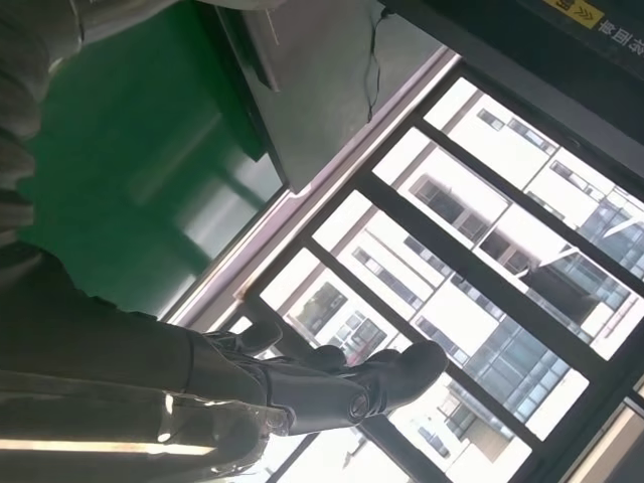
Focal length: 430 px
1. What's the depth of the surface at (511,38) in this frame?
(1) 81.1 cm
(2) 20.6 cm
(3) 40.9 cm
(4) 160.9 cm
(3)
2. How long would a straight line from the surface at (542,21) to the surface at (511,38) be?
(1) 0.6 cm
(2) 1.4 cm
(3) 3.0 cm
(3)
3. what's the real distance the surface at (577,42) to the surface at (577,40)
0.2 cm
